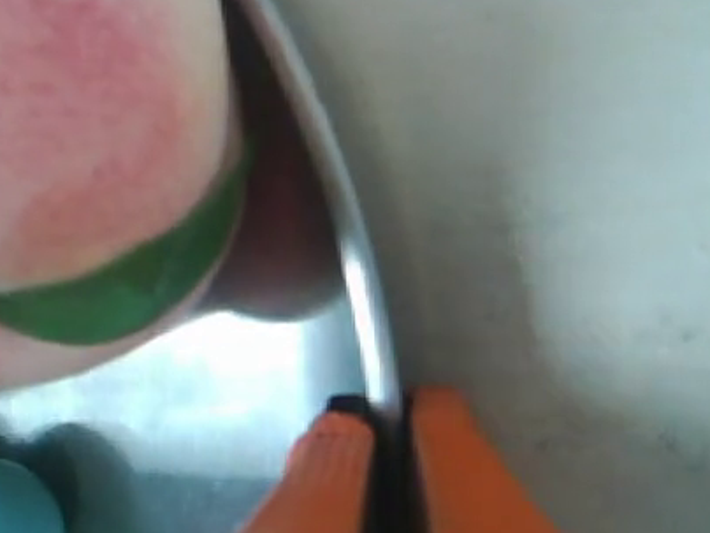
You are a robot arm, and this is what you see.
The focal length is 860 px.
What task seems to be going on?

Gripping a metal container's rim

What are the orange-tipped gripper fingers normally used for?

They are used to grasp and hold objects.

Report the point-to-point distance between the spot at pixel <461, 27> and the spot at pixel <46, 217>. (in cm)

6.4 centimetres

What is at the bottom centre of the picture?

Orange gripper fingertips

